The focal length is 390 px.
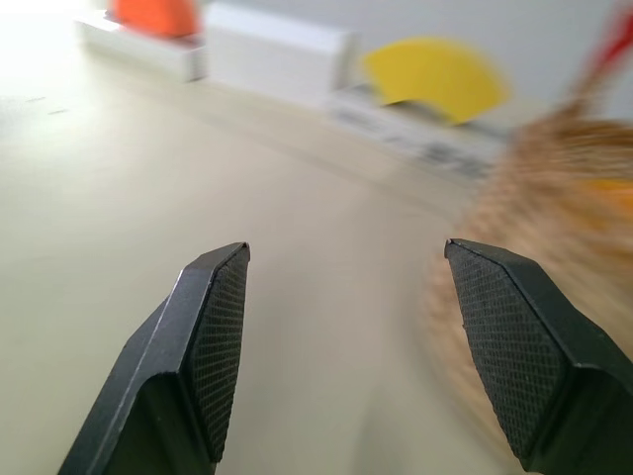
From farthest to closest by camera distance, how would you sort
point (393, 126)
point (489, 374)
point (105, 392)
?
point (393, 126) > point (489, 374) > point (105, 392)

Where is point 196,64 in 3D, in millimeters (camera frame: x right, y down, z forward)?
(-137, -205, 459)

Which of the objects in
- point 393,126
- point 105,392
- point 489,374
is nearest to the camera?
point 105,392

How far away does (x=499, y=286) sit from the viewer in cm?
7.6

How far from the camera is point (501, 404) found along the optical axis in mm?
74

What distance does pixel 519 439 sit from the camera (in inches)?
2.67

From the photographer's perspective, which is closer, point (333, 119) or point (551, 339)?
point (551, 339)

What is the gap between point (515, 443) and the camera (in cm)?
6.9

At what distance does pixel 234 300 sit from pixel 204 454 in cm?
3.0

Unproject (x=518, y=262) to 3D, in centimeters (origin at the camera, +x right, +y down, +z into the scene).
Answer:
(4.1, 0.5, 7.6)

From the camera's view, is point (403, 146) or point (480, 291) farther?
point (403, 146)

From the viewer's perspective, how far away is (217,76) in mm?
447

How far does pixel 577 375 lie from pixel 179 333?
0.061m

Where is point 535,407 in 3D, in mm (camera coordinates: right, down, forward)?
(37, 28, 64)

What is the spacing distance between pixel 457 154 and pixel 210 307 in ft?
1.152

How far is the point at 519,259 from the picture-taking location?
7.7cm

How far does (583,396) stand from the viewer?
0.058m

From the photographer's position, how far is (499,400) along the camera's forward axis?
75mm

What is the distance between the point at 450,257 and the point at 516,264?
3.0 centimetres

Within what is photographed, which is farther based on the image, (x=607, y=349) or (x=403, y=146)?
(x=403, y=146)

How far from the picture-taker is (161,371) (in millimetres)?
57
